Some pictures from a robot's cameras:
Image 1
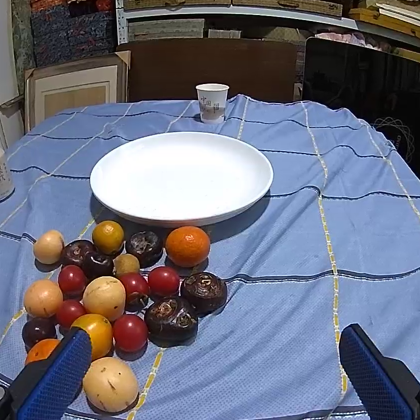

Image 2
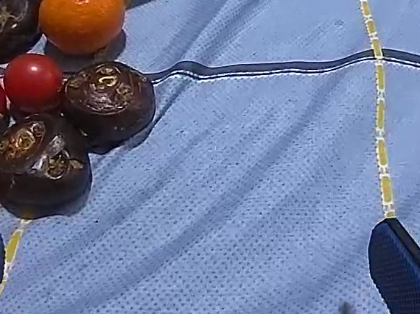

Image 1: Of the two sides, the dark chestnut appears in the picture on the left.
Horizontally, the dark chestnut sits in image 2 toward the left.
